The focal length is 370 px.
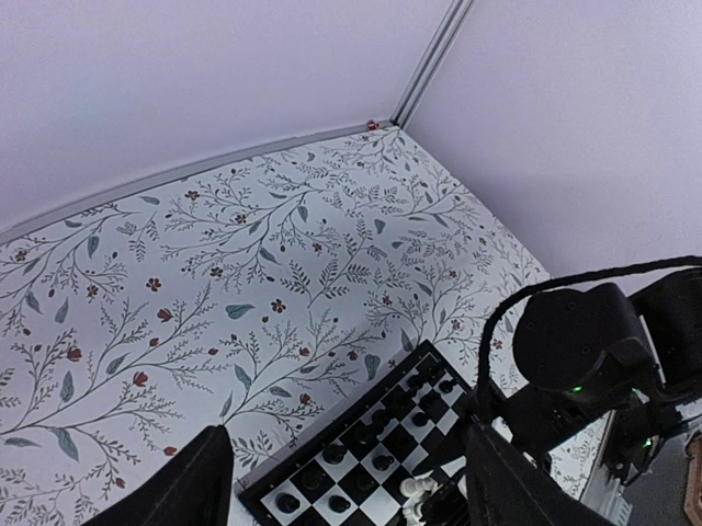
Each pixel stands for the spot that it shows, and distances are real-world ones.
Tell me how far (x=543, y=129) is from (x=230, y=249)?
593 millimetres

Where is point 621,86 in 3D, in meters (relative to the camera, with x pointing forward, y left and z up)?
(0.479, -0.472, 0.297)

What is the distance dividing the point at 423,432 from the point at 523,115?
0.59 m

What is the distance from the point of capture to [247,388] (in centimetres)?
34.3

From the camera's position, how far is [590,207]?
0.61m

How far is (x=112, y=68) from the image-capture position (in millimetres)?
316

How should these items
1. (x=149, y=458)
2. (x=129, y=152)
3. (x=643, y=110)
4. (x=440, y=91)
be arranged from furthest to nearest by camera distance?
(x=440, y=91), (x=643, y=110), (x=129, y=152), (x=149, y=458)

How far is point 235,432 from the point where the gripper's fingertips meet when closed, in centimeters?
26.6

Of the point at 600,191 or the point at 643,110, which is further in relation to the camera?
the point at 600,191

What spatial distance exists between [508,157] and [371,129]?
288 mm

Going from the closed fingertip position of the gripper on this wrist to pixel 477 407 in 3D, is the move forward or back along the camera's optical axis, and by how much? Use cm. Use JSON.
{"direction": "forward", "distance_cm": 15.8}

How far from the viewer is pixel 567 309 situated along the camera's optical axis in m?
0.18

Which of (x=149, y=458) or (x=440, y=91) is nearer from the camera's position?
(x=149, y=458)

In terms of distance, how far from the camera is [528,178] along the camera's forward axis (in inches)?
26.80

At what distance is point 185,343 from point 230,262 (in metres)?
0.12

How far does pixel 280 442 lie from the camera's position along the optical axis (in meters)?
0.32

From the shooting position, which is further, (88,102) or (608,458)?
(608,458)

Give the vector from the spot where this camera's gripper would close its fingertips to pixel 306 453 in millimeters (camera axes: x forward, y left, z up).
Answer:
(216, 38, -127)

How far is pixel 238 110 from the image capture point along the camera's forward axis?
19.86 inches

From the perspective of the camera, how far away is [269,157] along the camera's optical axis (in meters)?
0.56

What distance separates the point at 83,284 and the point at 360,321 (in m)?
0.32

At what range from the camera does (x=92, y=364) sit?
0.29m

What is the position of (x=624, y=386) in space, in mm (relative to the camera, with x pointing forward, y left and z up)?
(189, -182, -84)

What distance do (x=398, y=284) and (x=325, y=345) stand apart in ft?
0.48

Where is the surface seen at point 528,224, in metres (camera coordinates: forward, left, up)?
(0.715, -0.375, 0.070)

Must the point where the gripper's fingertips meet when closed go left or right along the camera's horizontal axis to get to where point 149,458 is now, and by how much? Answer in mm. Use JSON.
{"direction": "left", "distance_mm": 175}

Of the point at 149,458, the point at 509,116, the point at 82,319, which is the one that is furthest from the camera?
the point at 509,116
